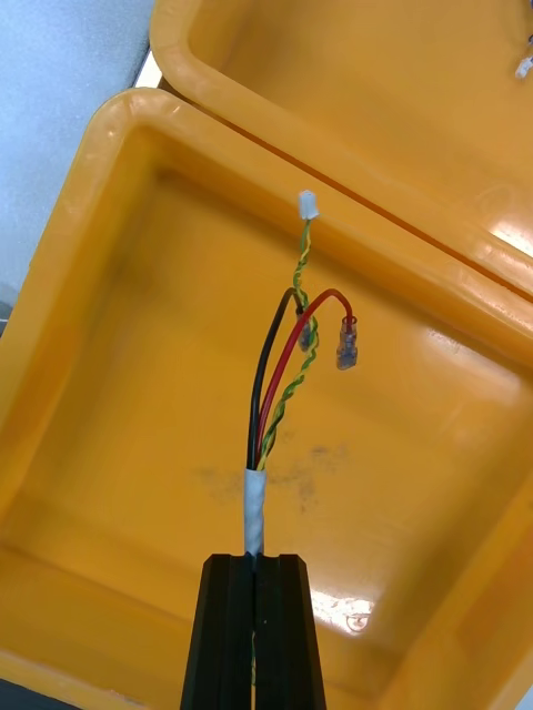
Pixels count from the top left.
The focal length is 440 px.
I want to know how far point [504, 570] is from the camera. Approximately 0.279 m.
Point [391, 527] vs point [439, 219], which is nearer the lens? Point [439, 219].
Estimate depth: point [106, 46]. Approximately 0.228 m.
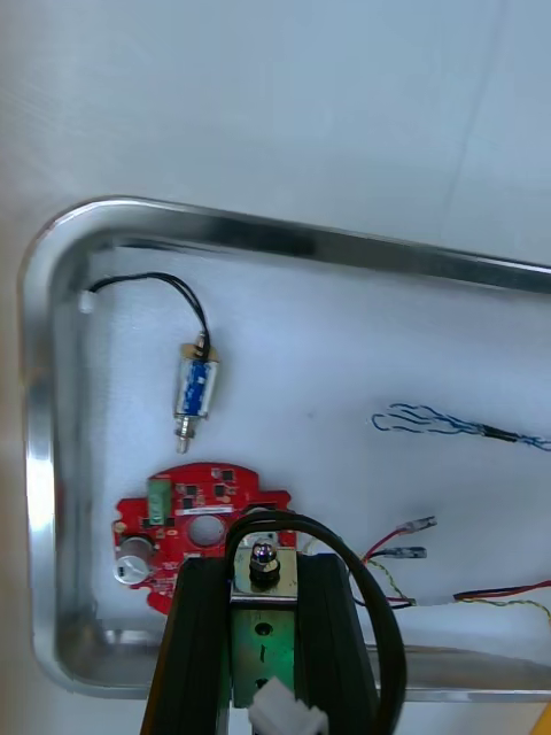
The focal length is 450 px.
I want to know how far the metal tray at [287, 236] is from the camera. Approximately 0.158 m.
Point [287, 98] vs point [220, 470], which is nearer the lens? Point [287, 98].
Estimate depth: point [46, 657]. Approximately 0.223 m.
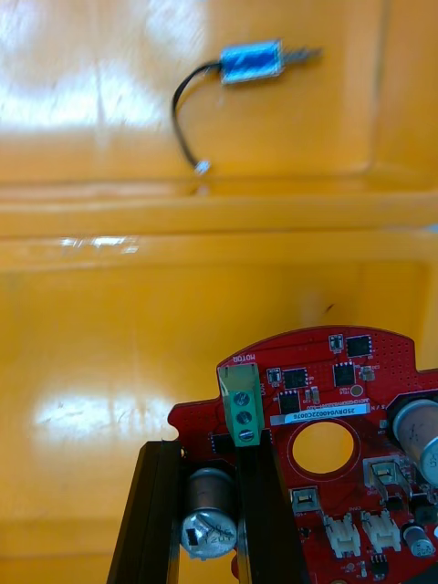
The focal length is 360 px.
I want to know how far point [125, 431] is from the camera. Approximately 0.261 m.
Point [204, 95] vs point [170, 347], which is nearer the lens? Point [204, 95].
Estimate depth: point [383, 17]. Approximately 0.183 m.
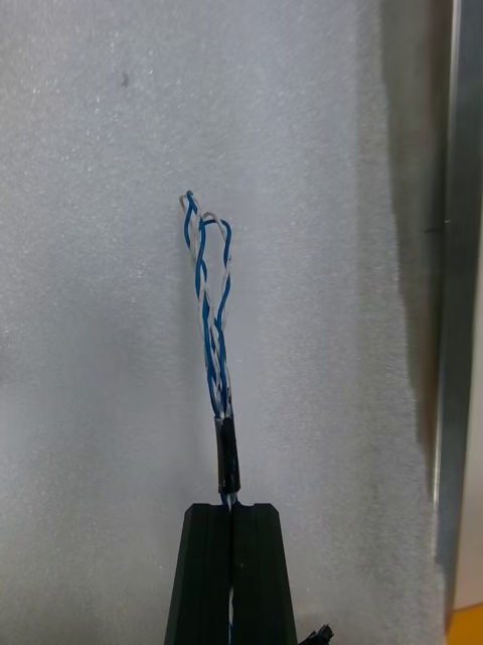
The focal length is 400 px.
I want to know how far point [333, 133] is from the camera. Approximately 0.117 m.
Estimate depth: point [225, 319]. Approximately 0.126 m.
